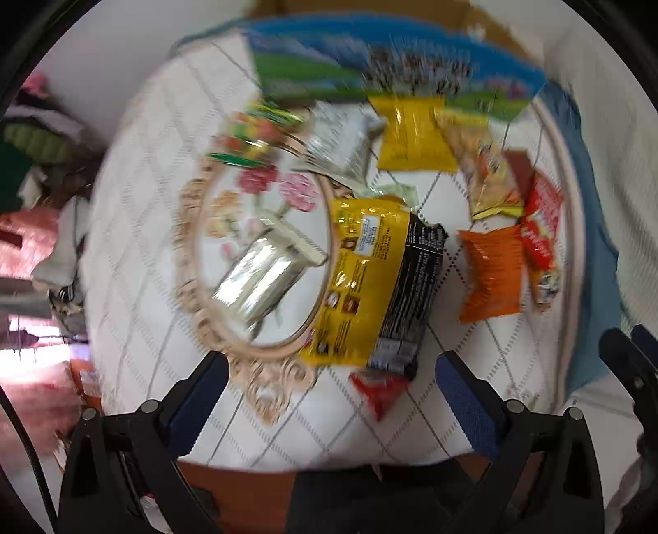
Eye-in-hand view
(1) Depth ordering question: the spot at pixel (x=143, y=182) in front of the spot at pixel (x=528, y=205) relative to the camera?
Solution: no
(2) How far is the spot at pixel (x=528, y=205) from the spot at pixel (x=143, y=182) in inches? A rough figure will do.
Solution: 16 in
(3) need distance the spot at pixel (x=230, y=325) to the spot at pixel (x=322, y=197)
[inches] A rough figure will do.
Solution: 5 in
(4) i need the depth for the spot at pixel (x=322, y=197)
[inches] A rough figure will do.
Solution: 8 in
